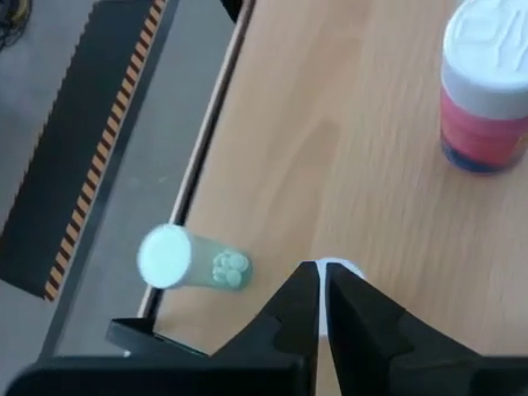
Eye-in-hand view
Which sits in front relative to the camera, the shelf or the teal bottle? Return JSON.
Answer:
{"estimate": "teal bottle"}
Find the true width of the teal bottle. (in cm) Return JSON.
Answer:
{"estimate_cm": 2}
